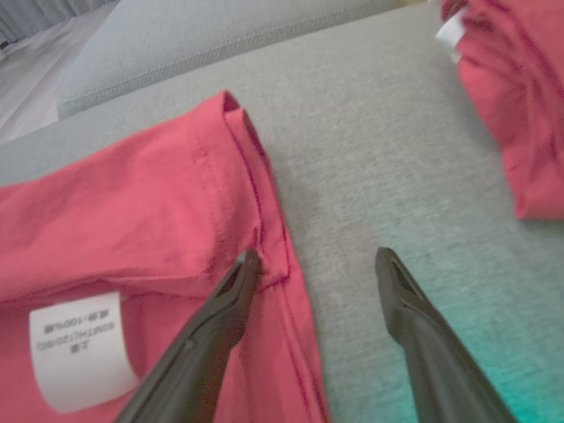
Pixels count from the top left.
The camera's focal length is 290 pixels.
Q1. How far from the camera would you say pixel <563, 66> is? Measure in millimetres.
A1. About 80 millimetres.

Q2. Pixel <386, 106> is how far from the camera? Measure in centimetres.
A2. About 15.1 centimetres.

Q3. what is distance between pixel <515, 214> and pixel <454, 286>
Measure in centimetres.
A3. About 3.8 centimetres.

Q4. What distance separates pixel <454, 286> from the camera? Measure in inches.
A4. About 3.4 inches.

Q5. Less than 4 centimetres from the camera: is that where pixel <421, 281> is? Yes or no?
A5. No.

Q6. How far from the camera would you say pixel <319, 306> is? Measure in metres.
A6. About 0.093 metres.

